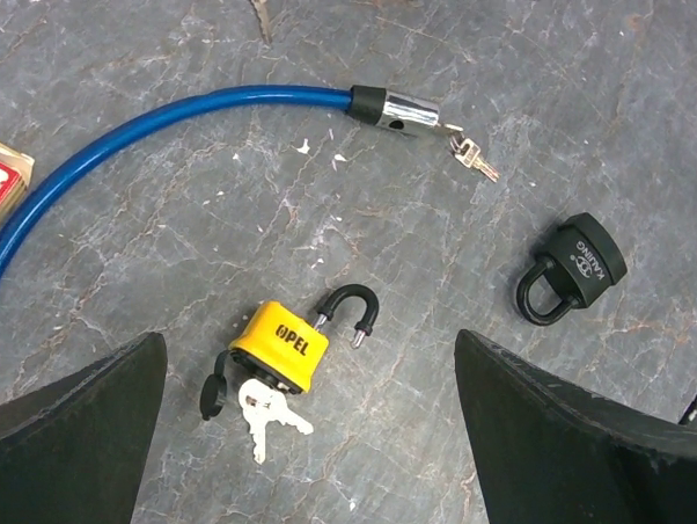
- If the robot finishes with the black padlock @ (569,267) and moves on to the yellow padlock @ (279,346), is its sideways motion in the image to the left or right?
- left
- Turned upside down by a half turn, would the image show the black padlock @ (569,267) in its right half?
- no
